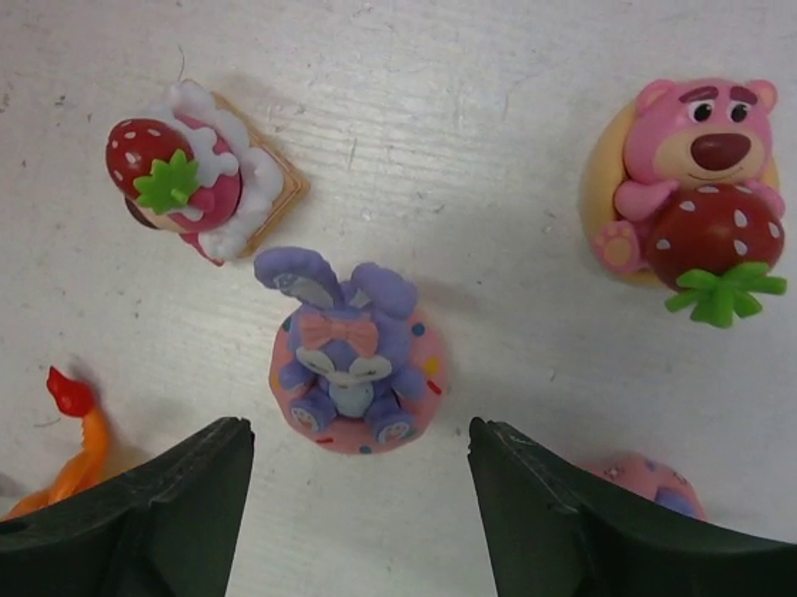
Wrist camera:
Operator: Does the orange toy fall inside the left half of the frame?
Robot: yes
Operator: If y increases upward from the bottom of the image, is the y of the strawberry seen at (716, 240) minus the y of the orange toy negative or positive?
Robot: positive
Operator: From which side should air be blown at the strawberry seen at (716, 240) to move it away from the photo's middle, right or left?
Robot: left
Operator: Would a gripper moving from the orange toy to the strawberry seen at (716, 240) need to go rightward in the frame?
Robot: yes
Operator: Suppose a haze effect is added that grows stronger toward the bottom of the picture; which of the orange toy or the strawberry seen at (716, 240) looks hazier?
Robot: the orange toy
